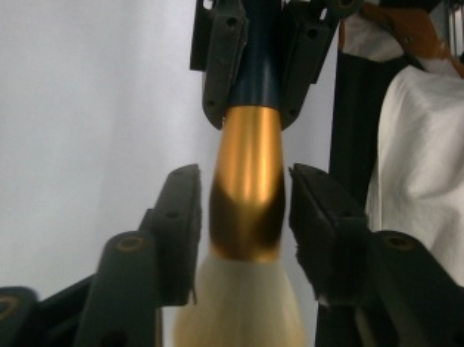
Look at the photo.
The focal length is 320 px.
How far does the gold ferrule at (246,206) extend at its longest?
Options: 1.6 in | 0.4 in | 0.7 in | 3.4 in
1.6 in
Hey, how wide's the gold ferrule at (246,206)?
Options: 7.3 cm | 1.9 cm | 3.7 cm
1.9 cm
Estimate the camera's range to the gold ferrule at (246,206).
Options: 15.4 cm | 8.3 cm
8.3 cm
